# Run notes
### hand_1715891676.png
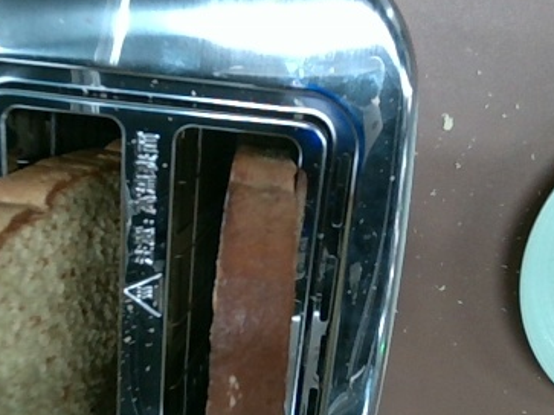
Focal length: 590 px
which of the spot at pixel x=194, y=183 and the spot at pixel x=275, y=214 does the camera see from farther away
The spot at pixel x=194, y=183
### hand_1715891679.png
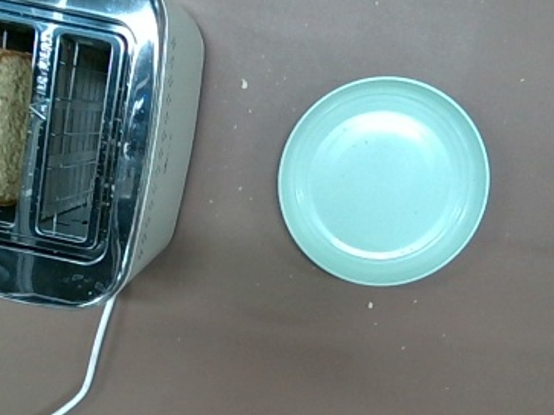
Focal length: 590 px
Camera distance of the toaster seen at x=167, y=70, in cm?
41.5 cm
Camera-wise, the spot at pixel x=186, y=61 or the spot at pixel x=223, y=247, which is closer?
The spot at pixel x=186, y=61
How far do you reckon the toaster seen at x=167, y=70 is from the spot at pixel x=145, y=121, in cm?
4.1 cm
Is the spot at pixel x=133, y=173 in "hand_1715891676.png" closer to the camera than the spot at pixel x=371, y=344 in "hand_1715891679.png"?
Yes
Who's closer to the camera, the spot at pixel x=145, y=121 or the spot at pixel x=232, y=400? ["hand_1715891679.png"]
The spot at pixel x=145, y=121
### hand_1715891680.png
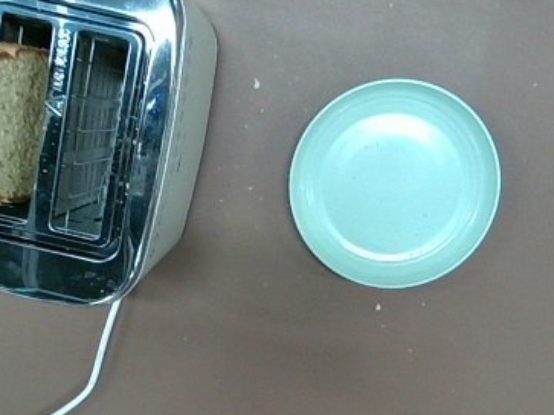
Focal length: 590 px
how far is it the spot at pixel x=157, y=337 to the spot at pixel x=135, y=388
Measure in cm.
6.4 cm
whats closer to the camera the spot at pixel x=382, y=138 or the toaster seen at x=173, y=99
The toaster seen at x=173, y=99
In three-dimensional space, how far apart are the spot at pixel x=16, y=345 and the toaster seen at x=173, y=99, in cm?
37.3 cm
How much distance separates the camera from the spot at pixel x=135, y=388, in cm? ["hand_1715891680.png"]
62.3 cm
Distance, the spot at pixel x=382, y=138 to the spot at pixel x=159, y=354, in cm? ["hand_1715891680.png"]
31.9 cm
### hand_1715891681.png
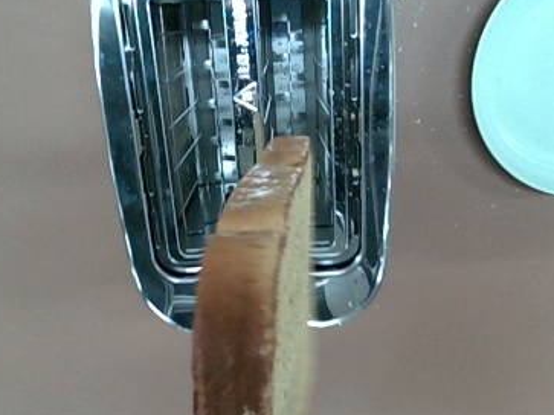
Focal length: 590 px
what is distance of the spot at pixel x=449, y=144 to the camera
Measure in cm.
49.9 cm
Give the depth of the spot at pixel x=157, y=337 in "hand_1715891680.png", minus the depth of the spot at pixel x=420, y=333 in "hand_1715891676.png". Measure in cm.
24.5 cm
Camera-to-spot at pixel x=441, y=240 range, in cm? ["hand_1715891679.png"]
57.5 cm
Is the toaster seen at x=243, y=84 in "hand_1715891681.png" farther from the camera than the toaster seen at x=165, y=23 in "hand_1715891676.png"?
Yes
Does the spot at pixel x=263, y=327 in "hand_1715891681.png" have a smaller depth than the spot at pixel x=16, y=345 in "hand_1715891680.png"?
Yes
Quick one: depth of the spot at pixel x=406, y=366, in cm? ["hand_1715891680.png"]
61.0 cm
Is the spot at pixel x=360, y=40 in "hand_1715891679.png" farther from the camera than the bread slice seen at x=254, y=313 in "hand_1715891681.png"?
Yes
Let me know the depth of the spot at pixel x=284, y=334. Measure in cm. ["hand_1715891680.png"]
60.9 cm
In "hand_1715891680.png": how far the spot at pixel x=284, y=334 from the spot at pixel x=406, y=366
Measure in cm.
13.2 cm
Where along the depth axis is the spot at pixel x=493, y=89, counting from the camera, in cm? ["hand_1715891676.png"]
33.2 cm
